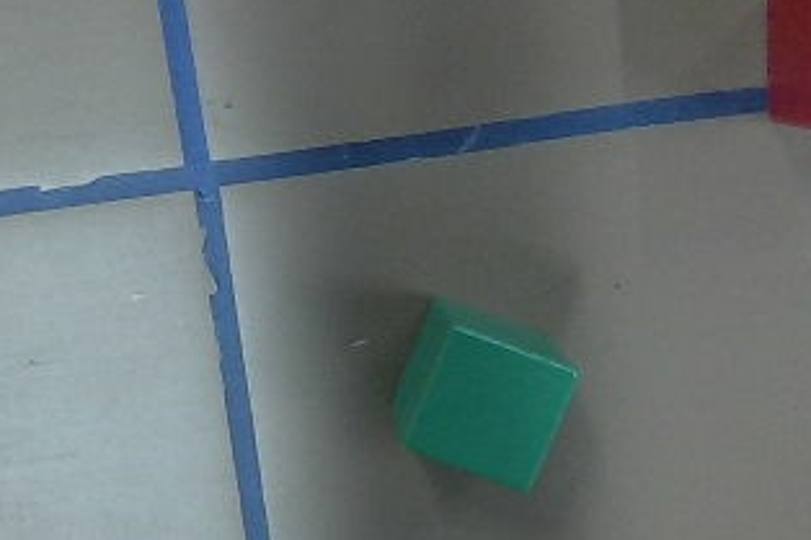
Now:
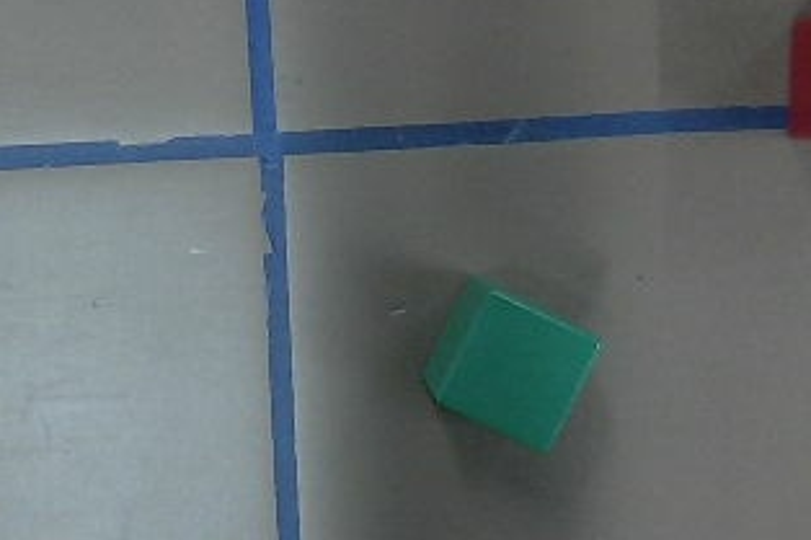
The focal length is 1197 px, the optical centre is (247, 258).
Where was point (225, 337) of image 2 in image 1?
[176, 385]
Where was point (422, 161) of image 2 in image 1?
[371, 180]
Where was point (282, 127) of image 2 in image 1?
[215, 156]
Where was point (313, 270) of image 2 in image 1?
[264, 306]
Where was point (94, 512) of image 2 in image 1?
out of view
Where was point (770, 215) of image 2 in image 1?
[755, 206]
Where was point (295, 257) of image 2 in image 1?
[243, 294]
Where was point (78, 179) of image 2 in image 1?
[0, 231]
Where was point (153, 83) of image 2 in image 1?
[70, 121]
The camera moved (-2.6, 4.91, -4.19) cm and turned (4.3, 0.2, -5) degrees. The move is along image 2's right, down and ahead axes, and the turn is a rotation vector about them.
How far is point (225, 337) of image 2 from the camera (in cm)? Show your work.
Match in image 1: (176, 385)
Lens distortion: small
Corrected for the turn = (176, 385) rotated by (-4.3, -0.2, 5) degrees = (156, 470)
Parallax in y = 470 - 337 = 133 px
Pixels from centre = 470 - 258 = 212 px
Depth = (focal length * move down - pixels from centre * move ahead) / parallax = (1197 * 4.91 - 212 * (-4.19)) / 133 = (5877.27 - (-888.28)) / 133 = 6765.55 / 133 = 50.9 cm
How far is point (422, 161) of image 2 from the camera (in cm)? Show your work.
Match in image 1: (371, 180)
Lens distortion: small
Corrected for the turn = (371, 180) rotated by (-4.3, -0.2, 5) degrees = (369, 281)
Parallax in y = 281 - 161 = 120 px
Pixels from centre = 281 - 258 = 23 px
Depth = (focal length * move down - pixels from centre * move ahead) / parallax = (1197 * 4.91 - 23 * (-4.19)) / 120 = (5877.27 - (-96.37)) / 120 = 5973.64 / 120 = 49.8 cm
